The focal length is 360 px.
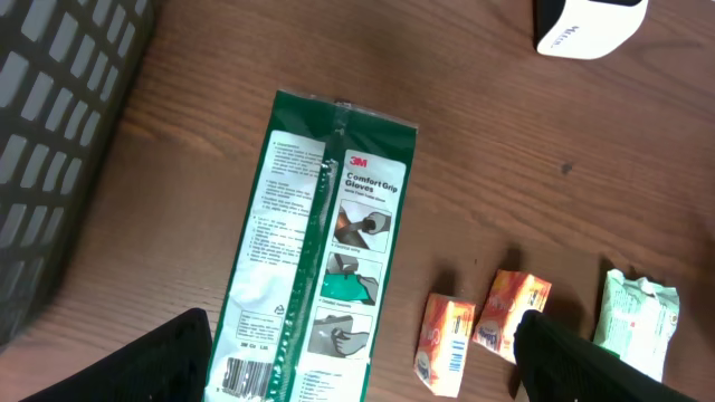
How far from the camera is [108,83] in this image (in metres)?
0.263

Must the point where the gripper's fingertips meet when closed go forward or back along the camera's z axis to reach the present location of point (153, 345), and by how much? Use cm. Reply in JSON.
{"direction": "back", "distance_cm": 2.1}

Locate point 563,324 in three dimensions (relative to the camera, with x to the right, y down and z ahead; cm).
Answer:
(20.8, 12.6, 36.9)

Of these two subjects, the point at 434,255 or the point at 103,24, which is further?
the point at 434,255

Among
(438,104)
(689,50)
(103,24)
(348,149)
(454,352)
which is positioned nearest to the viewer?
(103,24)

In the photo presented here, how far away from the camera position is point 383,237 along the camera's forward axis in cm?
33.4

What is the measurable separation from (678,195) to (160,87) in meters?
0.557

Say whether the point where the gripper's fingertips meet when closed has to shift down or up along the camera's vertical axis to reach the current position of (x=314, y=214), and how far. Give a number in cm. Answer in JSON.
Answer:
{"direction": "up", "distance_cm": 2.2}

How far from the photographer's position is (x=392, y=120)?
1.168 ft

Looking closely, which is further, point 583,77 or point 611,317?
point 583,77

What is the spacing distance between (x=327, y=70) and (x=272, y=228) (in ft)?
0.525

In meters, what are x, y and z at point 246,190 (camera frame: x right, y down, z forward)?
(-0.102, -0.010, 0.325)

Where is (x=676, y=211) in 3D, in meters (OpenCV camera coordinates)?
(0.359, 0.012, 0.407)

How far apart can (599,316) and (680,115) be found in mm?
260

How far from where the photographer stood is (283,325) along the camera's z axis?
1.007ft

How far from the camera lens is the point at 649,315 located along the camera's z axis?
1.163ft

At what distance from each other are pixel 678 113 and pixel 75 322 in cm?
65.1

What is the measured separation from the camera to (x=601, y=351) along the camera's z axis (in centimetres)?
7.1

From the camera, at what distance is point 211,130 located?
0.325 m

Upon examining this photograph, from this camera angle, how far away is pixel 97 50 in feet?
0.770

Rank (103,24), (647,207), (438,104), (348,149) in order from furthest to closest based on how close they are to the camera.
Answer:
(647,207) → (438,104) → (348,149) → (103,24)

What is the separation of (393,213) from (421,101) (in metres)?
0.119

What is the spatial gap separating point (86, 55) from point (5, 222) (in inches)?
4.30

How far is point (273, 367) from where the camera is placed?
0.301 m

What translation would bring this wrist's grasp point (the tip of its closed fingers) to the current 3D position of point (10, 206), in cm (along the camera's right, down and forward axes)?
(-19.4, -3.1, 10.5)

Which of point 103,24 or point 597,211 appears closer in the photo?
point 103,24

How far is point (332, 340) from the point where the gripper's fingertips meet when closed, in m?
0.234
